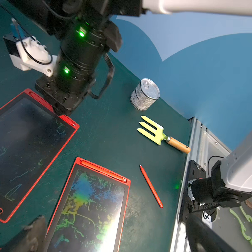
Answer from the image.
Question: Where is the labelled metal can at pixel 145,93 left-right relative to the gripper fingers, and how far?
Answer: 3.3 inches to the right.

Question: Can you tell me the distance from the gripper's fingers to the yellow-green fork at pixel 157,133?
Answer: Around 14.9 inches.

